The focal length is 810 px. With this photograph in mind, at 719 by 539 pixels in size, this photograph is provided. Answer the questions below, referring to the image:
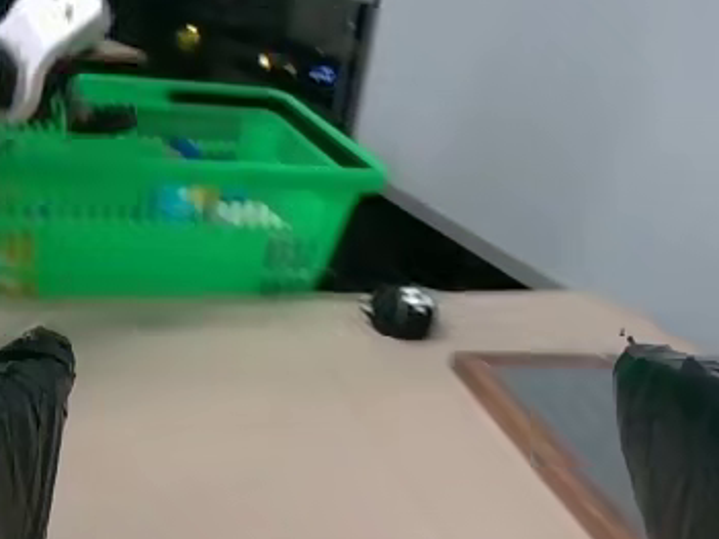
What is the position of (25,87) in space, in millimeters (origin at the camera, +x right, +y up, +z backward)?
(-221, 121, -520)

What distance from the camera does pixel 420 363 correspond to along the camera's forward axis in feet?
2.177

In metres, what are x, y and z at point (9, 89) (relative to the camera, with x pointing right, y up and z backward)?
(-0.230, 0.119, -0.515)

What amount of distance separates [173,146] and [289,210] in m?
0.200

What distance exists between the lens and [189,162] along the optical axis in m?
0.650

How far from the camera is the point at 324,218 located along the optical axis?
0.754 metres

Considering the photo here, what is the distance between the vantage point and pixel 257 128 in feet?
2.952

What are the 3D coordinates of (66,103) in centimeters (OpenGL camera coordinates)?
(-23.3, 13.3, -62.8)

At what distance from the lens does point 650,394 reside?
0.097 metres

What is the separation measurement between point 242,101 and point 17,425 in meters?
0.839

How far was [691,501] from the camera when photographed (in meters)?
0.087

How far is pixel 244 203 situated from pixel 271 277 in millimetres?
76

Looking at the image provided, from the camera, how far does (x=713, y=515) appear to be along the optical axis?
0.082 metres

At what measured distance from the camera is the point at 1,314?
59.2cm

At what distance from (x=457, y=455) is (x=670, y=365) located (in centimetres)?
46.5

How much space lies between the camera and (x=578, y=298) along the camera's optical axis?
85.4 centimetres
